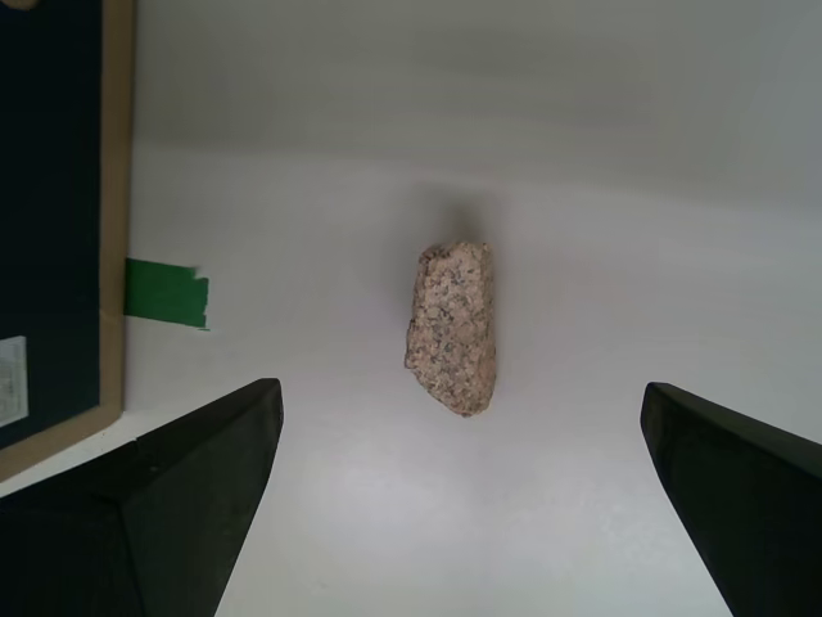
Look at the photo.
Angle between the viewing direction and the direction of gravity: 13 deg
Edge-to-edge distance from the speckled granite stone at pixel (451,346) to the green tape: 99 mm
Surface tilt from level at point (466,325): 39 deg
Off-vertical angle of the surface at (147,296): 89 deg
